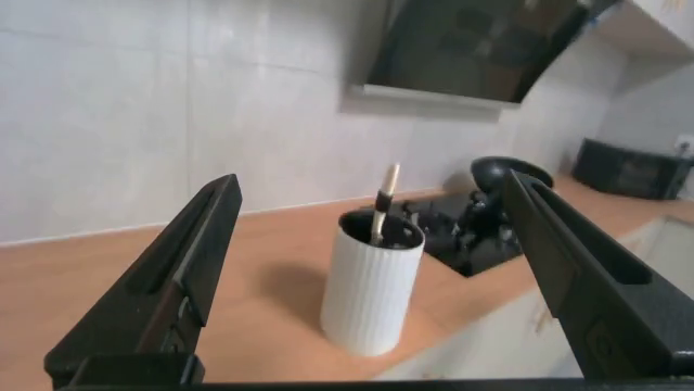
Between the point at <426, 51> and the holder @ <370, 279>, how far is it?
71.0 cm or so.

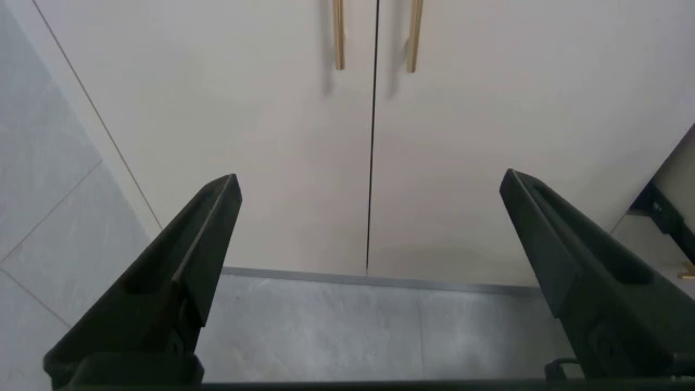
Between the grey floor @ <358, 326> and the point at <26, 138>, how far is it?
68.4 cm or so.

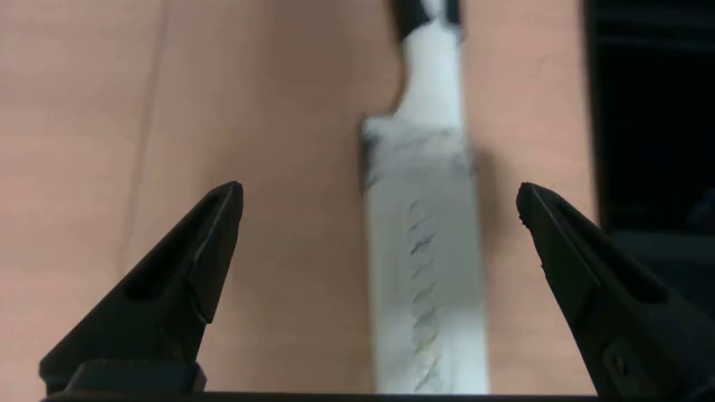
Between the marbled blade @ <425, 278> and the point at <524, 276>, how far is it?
4.9 cm or so.

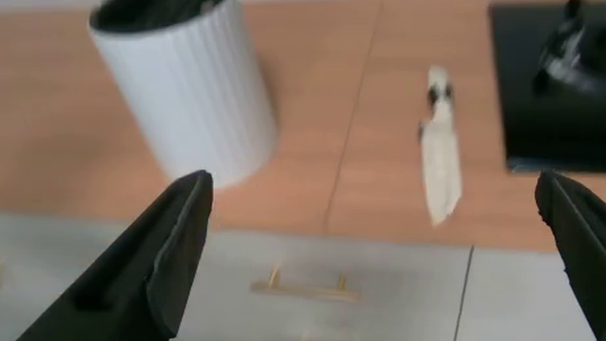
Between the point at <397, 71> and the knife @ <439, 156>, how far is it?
19.9 cm or so.

